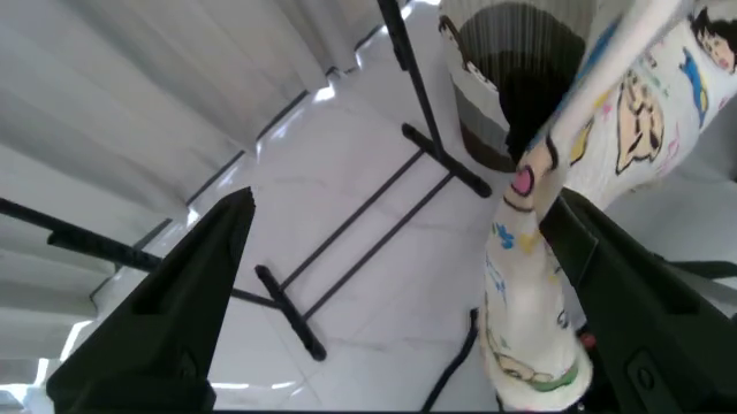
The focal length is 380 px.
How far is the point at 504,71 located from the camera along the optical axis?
122.0cm

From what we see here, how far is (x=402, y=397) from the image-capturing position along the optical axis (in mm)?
1016

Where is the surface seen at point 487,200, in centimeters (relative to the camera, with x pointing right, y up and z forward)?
(38.0, 2.6, 115.8)

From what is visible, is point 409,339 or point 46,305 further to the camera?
point 46,305

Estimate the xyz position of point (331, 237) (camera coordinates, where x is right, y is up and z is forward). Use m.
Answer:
(-0.118, -0.099, 1.293)

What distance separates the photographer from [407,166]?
130.3cm

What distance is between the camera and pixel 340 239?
128.0cm

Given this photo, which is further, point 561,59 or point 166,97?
point 166,97

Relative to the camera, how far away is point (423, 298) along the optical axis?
1107 millimetres

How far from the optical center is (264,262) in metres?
1.35

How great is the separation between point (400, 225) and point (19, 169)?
118.2 cm

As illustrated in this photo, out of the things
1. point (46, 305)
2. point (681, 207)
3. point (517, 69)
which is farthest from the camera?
point (46, 305)

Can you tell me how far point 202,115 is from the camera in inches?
54.52

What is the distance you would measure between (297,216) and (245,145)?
0.42m

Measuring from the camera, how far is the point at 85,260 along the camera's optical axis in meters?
1.45

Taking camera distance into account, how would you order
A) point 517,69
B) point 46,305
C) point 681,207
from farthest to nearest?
point 46,305
point 517,69
point 681,207

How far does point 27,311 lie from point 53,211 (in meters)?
0.38

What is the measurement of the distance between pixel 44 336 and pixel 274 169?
1.10 metres

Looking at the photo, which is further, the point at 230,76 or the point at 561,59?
the point at 230,76

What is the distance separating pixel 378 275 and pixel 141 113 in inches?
38.30

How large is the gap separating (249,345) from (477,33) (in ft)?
4.03

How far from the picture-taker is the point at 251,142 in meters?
1.57

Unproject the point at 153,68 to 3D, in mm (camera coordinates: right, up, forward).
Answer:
(-688, 459, 1201)
